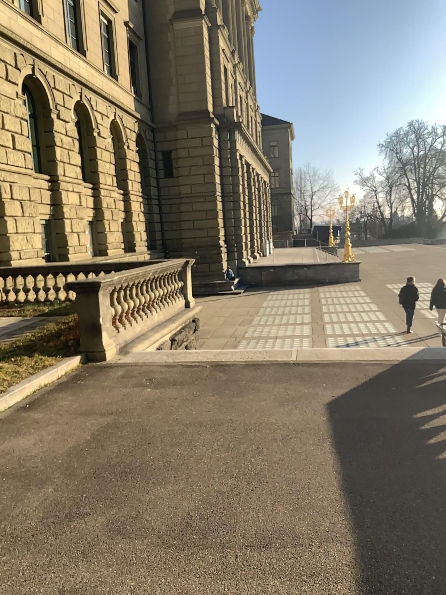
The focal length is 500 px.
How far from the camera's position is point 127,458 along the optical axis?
3504 millimetres

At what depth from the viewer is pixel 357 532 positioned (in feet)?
8.29

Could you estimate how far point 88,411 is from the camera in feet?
14.6

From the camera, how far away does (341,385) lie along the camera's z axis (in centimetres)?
486

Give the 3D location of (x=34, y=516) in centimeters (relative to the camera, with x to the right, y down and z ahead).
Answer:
(-106, 128, 281)

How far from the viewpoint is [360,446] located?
3.50 m

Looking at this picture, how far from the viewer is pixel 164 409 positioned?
4.44 metres

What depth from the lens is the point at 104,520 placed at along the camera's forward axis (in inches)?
108

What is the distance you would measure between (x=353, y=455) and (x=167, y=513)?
1.34 m

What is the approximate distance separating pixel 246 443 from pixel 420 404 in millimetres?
1624

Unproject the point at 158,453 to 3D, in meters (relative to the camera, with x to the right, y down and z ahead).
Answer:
(-0.46, 1.17, 3.56)

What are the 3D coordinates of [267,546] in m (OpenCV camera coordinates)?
(0.22, 1.26, 2.45)

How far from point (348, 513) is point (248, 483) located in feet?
2.11

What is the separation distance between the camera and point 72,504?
292cm

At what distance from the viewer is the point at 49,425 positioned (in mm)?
4156
